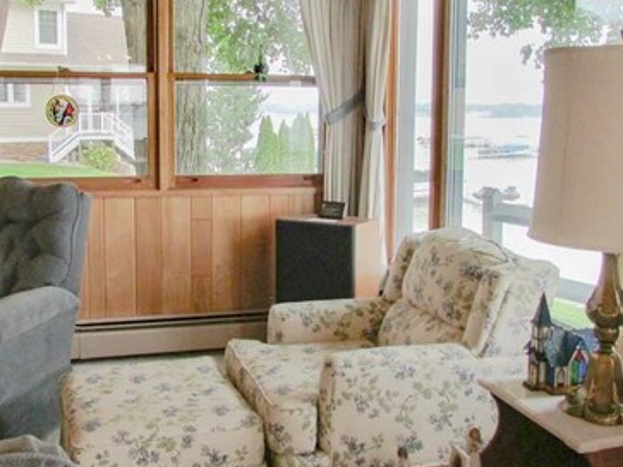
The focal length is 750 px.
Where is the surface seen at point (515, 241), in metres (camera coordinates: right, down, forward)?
(0.86, 0.03, 3.20)

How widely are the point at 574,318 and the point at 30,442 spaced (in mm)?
2313

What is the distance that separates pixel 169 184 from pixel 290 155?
731 mm

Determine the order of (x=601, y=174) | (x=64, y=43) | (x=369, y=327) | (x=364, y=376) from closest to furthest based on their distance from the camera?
(x=601, y=174) → (x=364, y=376) → (x=369, y=327) → (x=64, y=43)

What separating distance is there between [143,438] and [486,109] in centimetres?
205

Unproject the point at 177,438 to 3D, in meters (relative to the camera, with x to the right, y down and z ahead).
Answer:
(-0.40, 0.61, 2.22)

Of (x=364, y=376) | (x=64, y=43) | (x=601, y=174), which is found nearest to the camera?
(x=601, y=174)

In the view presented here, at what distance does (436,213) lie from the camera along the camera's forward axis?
3685mm

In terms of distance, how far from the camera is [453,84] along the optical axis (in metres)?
3.55

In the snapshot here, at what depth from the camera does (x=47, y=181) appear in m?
3.97

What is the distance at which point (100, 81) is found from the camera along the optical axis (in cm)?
396

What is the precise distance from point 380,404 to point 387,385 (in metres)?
0.06

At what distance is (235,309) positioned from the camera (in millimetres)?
4285

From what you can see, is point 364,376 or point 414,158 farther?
point 414,158

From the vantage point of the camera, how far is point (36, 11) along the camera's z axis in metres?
3.83

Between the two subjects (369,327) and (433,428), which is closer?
(433,428)

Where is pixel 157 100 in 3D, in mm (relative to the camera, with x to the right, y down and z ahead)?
(-848, -729, 4030)

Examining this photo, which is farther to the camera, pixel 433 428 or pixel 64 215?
pixel 64 215

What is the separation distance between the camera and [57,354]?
10.1 feet

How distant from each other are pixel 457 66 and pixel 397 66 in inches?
26.2

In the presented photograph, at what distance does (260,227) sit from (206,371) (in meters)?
1.67

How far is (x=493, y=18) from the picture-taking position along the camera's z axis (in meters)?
3.26

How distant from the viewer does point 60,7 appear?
3.86m
